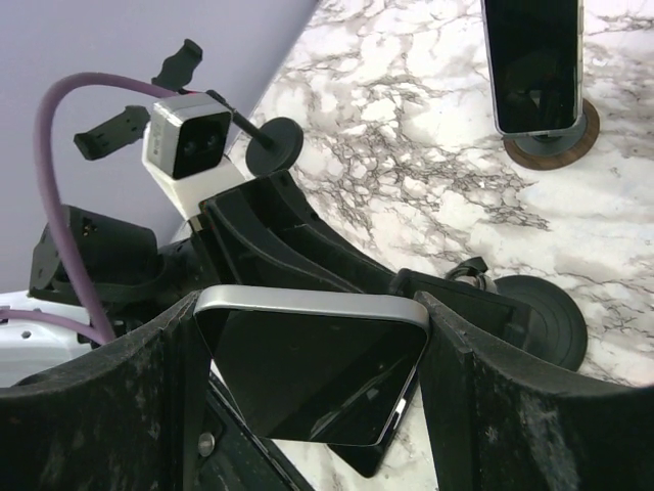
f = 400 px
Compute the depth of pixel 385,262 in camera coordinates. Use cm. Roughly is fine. Roughly 50 cm.
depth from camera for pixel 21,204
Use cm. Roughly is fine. Somewhere near 60 cm.
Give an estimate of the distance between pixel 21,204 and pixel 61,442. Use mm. roughly 694 mm
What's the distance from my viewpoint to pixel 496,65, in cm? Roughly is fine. 37 cm, roughly.
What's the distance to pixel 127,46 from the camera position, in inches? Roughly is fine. Around 24 in.
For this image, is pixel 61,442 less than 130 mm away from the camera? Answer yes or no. yes
